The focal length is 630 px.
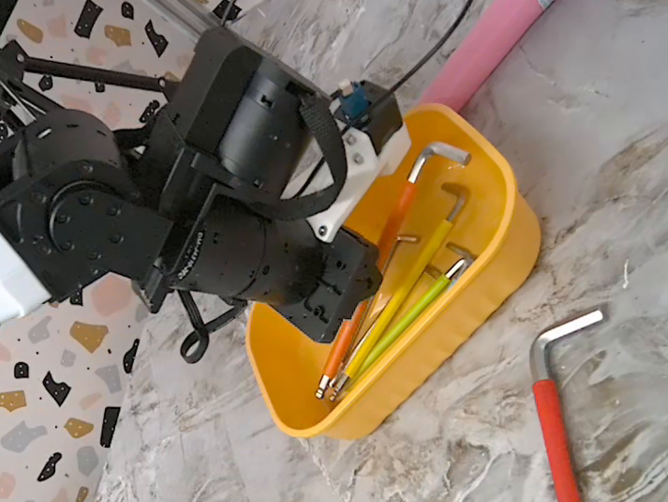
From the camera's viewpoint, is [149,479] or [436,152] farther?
[149,479]

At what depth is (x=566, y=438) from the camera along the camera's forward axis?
397 mm

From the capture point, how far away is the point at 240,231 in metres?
0.343

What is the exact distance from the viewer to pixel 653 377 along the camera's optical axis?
38.2 centimetres

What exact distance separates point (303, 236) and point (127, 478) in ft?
1.636

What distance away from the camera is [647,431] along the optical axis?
1.218 feet

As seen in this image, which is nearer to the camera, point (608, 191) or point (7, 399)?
point (608, 191)

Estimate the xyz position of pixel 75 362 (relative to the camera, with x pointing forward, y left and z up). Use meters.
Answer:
(0.820, 0.360, -0.143)

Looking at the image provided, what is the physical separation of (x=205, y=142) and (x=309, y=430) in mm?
235

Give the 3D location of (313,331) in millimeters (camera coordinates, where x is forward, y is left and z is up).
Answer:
(409, 16, -51)

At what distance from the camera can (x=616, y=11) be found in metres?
0.505

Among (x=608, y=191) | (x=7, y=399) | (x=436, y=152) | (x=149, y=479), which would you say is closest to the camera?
(x=608, y=191)

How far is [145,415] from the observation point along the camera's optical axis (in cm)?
76.0

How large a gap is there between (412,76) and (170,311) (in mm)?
400

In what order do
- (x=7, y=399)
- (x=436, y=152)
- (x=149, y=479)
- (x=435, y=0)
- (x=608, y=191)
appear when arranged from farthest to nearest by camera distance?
(x=7, y=399), (x=149, y=479), (x=435, y=0), (x=436, y=152), (x=608, y=191)

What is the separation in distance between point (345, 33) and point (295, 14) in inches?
5.14

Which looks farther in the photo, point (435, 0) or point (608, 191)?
point (435, 0)

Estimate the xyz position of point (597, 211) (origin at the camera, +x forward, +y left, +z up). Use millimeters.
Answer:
(450, -169, 19)

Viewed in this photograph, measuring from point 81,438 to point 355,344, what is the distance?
0.490 meters

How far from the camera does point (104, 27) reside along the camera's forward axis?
2.939 feet

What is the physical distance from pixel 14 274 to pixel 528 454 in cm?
32.3

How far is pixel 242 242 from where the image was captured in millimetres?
346

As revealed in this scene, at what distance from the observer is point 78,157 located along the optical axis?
282mm
